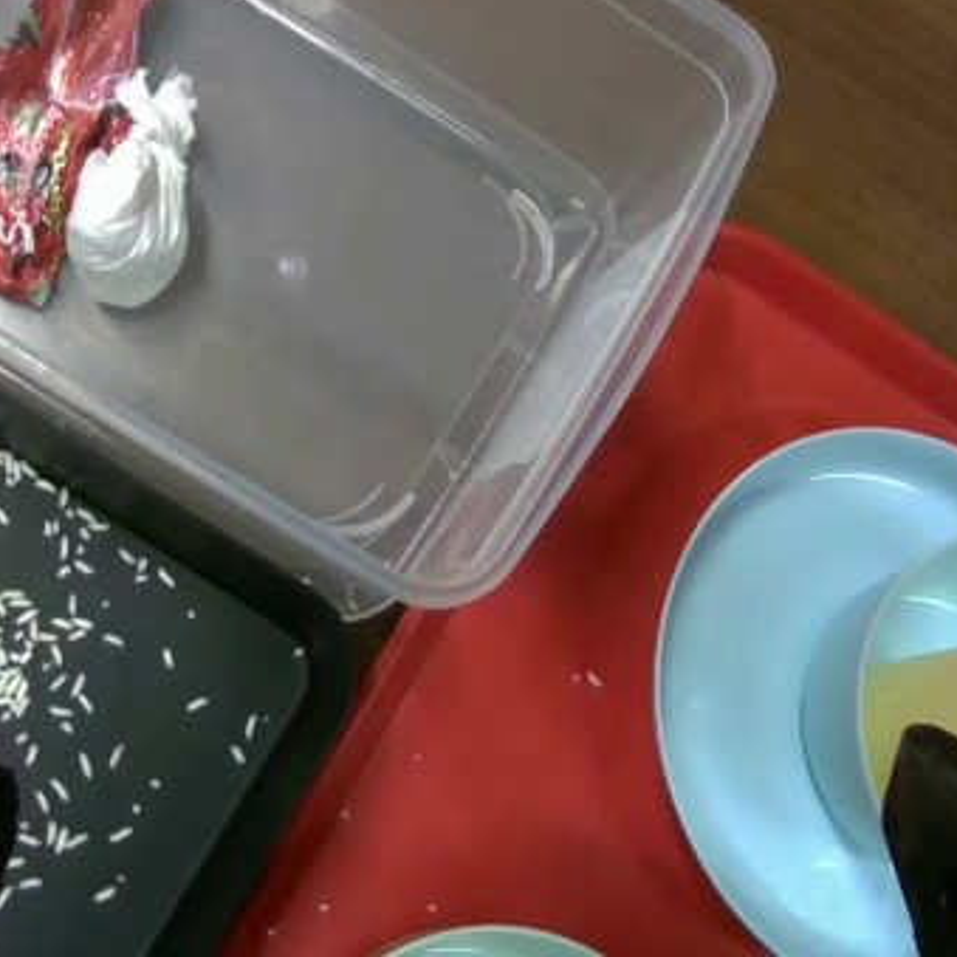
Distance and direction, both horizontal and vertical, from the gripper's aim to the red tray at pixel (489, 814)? 0.012 m right, 0.153 m down
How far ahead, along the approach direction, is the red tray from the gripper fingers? about 0.133 m
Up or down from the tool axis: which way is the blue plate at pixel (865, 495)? down
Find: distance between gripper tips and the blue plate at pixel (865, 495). about 0.282 m
